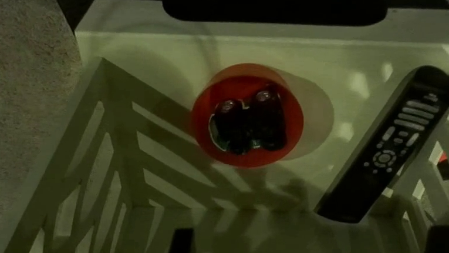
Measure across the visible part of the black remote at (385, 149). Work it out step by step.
Physical size ≈ 23.7 cm
Edge pixels: (334, 220), (443, 71)
Size in pixels = √((443 − 334)² + (220 − 71)²) = 185 px
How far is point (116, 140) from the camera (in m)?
0.524
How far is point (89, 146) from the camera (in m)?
0.431
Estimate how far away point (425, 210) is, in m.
0.530
